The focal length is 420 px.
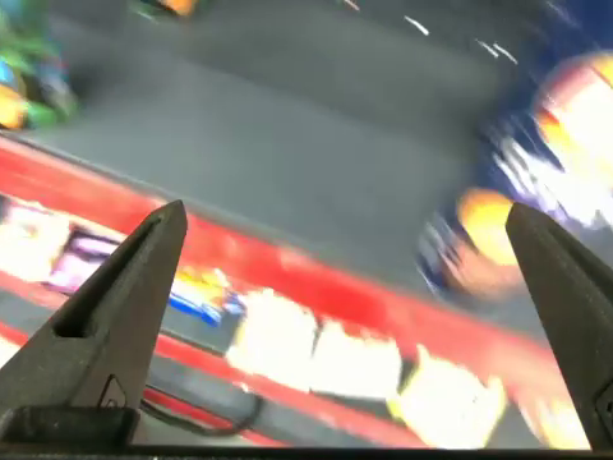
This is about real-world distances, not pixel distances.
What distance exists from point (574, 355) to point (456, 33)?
42.2 centimetres

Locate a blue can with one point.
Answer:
(595, 141)

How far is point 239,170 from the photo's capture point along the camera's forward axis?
12.27 inches

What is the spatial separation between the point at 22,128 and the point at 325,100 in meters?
0.231

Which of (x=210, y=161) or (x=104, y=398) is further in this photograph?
(x=210, y=161)

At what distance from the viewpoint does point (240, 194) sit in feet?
0.985

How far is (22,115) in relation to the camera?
0.991ft

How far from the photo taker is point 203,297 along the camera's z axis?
65.5cm

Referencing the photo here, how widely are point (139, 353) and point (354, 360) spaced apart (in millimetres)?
583

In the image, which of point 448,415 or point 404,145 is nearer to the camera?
point 404,145

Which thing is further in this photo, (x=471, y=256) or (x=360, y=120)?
(x=360, y=120)

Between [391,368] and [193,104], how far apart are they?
48.8cm

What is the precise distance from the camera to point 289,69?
14.85 inches

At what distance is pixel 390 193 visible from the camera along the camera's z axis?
31.7cm

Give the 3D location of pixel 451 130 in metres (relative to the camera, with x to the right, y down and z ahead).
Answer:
(0.125, -0.084, 0.360)

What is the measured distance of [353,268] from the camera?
0.281m

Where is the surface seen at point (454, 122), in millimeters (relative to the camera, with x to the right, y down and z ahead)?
(129, -94, 366)

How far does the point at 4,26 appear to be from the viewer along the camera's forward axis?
0.255m
